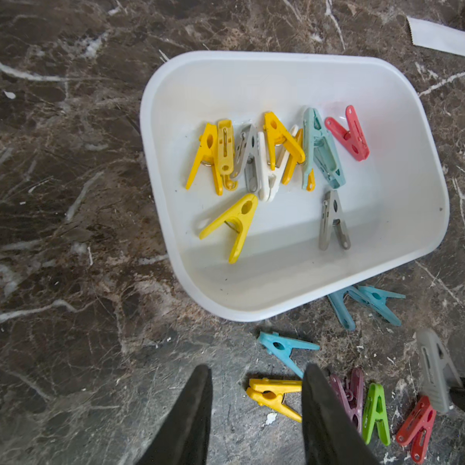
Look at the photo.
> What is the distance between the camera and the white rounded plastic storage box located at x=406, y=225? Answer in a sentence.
The white rounded plastic storage box located at x=406, y=225 has a depth from the camera of 258 millimeters.
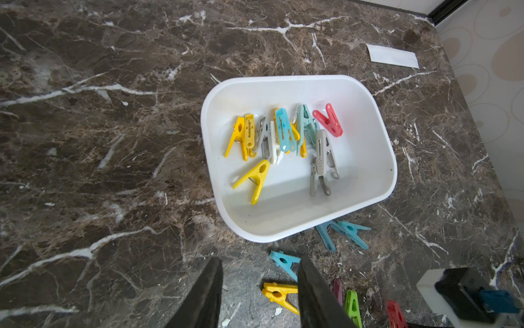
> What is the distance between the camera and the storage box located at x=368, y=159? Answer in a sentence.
The storage box located at x=368, y=159 has a depth from the camera of 279 millimeters.
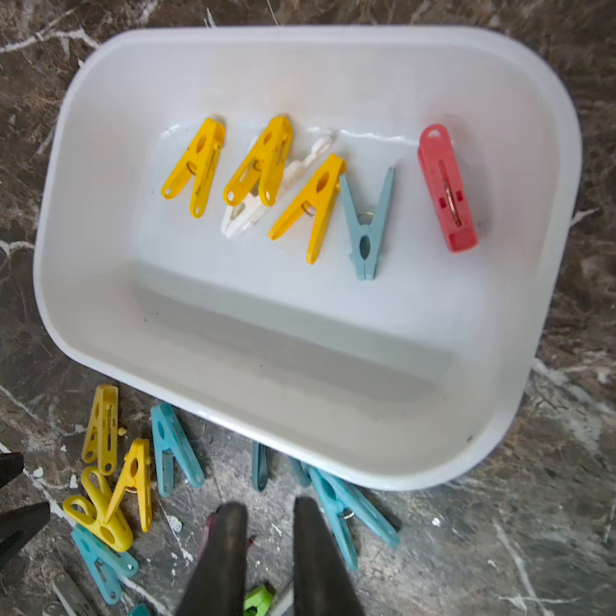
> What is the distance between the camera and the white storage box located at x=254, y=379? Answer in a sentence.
The white storage box located at x=254, y=379 has a depth from the camera of 223 millimeters.
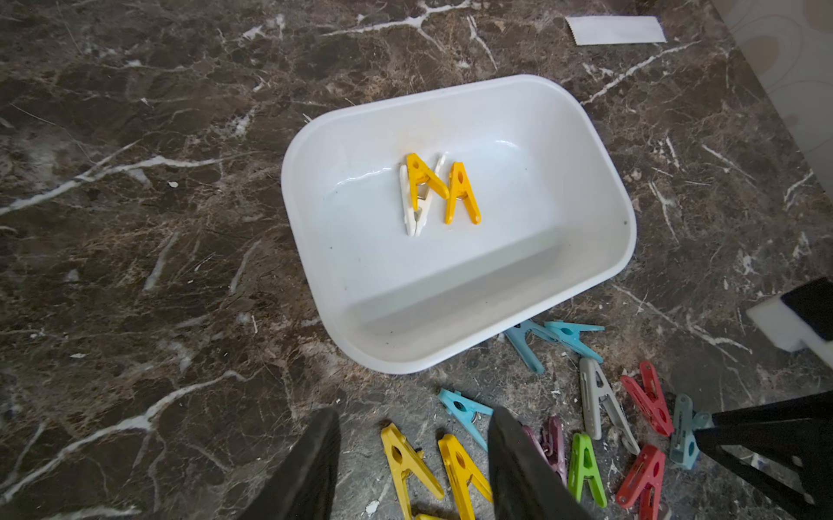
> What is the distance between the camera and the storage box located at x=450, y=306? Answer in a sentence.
The storage box located at x=450, y=306 has a depth from the camera of 241 millimeters.
